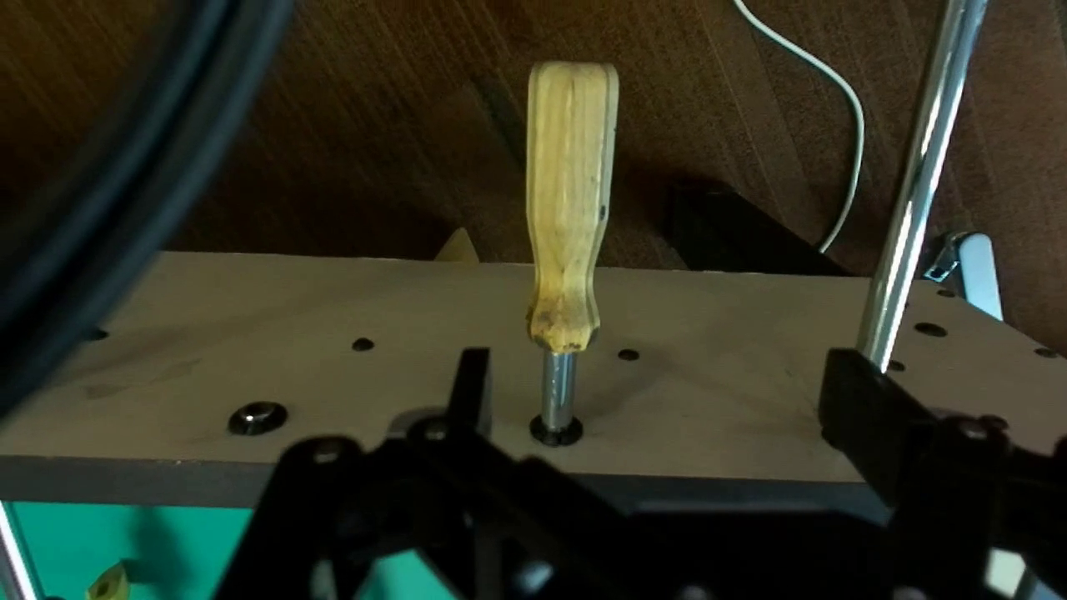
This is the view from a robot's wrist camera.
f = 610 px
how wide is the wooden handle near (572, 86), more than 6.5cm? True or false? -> False
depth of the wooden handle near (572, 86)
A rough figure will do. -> ~23cm
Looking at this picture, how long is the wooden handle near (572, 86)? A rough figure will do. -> ~12cm
